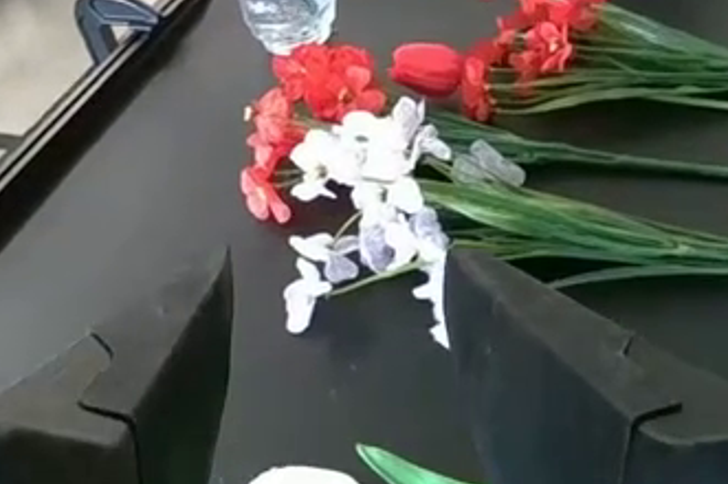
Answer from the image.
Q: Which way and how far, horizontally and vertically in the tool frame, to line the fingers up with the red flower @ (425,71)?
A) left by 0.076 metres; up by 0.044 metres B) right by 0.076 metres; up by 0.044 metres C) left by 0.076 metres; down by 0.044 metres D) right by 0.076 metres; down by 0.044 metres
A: D) right by 0.076 metres; down by 0.044 metres
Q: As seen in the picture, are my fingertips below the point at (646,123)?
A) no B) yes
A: B) yes
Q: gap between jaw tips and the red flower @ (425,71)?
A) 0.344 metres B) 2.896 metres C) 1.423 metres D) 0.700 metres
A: A) 0.344 metres
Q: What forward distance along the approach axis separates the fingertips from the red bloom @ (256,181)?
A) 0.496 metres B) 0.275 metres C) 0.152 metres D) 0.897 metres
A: B) 0.275 metres
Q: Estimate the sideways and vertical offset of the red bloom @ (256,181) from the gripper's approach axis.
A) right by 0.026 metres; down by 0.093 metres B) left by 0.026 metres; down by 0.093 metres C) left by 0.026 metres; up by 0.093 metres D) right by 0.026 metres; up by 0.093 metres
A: B) left by 0.026 metres; down by 0.093 metres
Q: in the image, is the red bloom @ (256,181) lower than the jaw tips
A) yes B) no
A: B) no
